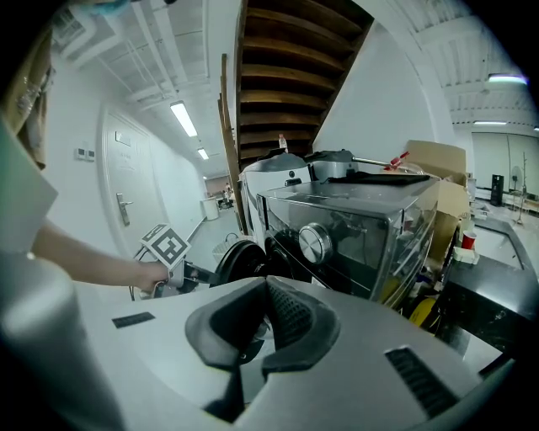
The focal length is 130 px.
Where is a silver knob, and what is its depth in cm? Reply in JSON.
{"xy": [315, 242], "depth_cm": 18.4}
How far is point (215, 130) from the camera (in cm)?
275.4
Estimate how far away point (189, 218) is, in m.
2.709
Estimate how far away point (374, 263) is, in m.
0.114
